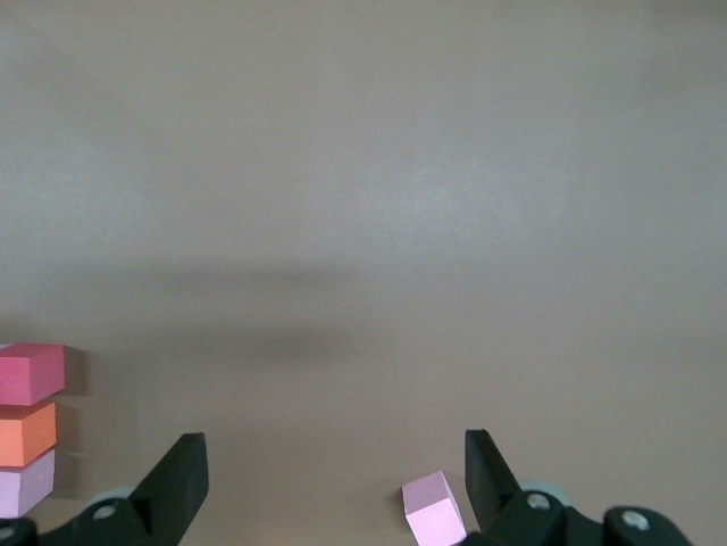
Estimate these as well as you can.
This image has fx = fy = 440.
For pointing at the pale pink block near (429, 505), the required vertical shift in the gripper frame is down.
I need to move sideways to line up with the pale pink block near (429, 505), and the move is 9 cm to the right.
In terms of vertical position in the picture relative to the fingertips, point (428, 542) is further down.
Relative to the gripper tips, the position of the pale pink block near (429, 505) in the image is lower.
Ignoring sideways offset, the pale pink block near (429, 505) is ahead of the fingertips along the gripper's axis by 35 cm.
